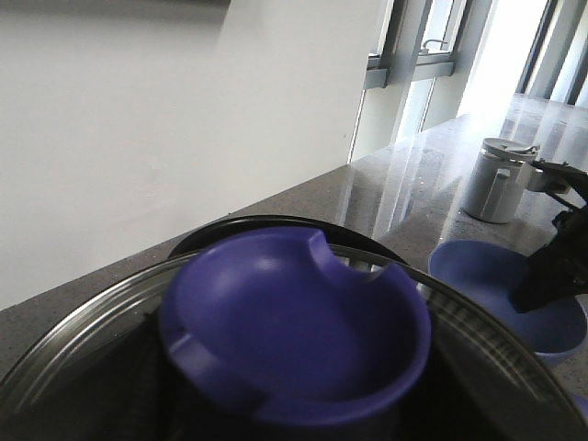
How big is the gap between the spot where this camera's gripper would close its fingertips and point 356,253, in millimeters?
84

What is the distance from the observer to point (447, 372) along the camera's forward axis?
0.291ft

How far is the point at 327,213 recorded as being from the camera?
0.691 m

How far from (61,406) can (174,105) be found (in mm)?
455

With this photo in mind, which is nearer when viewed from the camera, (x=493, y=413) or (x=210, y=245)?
(x=493, y=413)

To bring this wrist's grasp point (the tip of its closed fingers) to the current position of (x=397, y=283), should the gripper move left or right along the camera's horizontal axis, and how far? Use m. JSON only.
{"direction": "right", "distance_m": 0.023}

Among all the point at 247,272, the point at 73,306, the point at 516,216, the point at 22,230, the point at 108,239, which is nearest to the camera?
the point at 247,272

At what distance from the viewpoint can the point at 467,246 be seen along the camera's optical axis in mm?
494

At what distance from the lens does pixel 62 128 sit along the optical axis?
1.313ft

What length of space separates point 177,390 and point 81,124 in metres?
0.386

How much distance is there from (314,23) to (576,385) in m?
0.538

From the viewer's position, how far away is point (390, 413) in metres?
0.080

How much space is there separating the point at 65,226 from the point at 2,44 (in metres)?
0.173

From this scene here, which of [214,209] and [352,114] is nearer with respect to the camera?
[214,209]

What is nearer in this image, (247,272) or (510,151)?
(247,272)

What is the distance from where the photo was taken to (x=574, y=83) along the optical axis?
7.053ft

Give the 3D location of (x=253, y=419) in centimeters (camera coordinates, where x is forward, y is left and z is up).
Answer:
(7.2, 0.7, -3.4)

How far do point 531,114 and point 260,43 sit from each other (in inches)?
58.20

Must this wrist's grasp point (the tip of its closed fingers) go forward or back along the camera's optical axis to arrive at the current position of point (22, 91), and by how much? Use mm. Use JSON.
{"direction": "forward", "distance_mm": 246}

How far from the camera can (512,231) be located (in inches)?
29.12

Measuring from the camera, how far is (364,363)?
9.2 cm

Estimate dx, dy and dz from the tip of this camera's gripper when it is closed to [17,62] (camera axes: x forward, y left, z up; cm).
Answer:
(23.5, 21.2, 14.1)

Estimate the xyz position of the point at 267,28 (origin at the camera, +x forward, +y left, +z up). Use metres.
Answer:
(0.572, 0.033, 0.218)

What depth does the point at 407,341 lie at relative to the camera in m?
0.090

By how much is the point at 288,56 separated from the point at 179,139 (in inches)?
8.20

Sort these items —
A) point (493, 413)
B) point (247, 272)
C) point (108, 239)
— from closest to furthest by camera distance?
point (493, 413)
point (247, 272)
point (108, 239)

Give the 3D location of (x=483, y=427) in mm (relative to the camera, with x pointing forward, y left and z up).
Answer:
(82, -34, -41)
